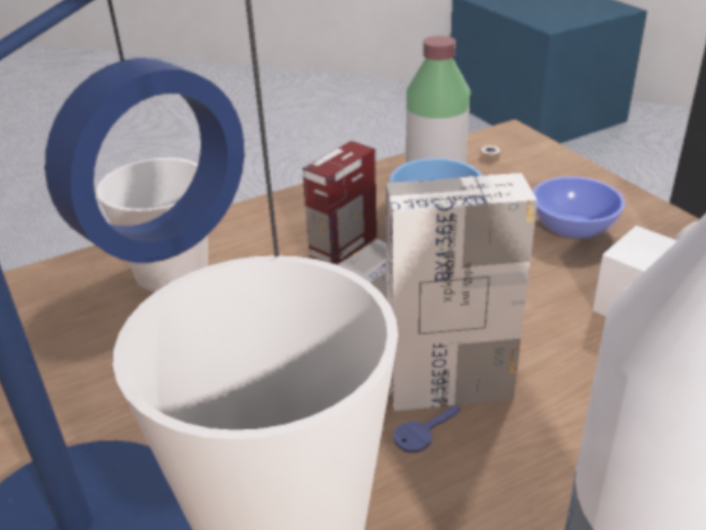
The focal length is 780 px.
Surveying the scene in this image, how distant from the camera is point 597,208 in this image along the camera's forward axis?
2.486 feet

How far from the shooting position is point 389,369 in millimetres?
227

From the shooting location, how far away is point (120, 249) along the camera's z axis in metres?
0.390

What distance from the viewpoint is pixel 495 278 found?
499 mm

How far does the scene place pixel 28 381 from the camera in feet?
1.307

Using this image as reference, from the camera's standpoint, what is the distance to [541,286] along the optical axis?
67.6cm

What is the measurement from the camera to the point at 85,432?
1.819 feet

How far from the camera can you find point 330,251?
27.45 inches

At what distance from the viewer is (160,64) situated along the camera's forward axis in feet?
1.241
